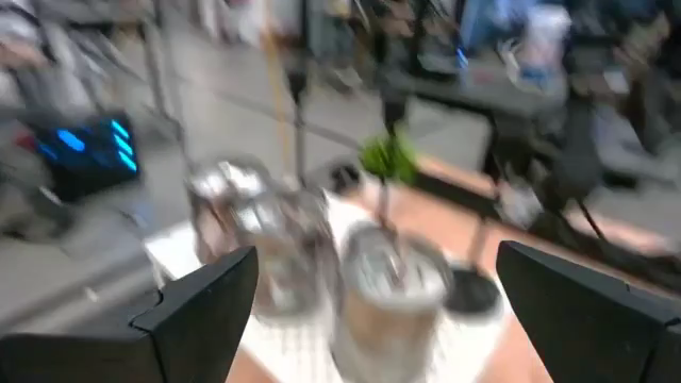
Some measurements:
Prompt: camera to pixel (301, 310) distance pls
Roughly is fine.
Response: About 0.3 m.

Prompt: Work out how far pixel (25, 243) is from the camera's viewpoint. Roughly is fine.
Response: About 1.7 m.

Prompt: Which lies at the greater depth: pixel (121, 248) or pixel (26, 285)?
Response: Pixel (121, 248).

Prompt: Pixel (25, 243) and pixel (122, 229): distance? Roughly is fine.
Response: About 0.4 m.

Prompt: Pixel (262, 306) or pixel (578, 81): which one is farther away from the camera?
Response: Pixel (578, 81).

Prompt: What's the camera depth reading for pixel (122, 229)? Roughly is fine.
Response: About 1.9 m.

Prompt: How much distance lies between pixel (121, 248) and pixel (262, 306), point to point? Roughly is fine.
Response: About 1.8 m.

